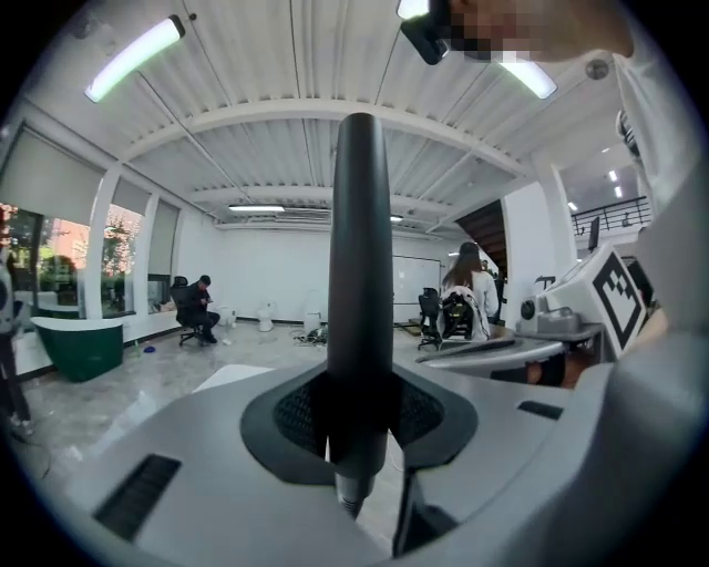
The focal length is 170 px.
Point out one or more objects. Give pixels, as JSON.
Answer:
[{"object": "handle", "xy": [360, 278]}]

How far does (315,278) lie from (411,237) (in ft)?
9.092

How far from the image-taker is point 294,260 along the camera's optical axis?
13.594 ft

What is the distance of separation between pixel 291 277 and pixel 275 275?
1.454ft

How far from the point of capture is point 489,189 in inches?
80.67

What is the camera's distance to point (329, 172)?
231.9 cm

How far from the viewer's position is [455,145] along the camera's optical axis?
4.345 feet

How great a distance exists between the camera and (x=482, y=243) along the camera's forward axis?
334.4 cm

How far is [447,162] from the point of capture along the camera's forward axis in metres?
1.849

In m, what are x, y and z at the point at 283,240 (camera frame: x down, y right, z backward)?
(-1.003, -1.880, -4.105)

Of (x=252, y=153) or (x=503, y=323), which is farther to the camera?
(x=503, y=323)

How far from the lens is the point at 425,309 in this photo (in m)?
2.752

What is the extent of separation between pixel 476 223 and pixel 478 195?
98.6cm

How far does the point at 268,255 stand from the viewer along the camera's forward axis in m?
4.039

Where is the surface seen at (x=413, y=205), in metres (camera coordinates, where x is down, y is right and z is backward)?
(-1.415, 1.119, -2.952)

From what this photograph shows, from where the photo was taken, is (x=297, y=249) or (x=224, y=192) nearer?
(x=224, y=192)

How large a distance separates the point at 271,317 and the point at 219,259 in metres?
2.194

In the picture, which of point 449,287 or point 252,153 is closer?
point 449,287
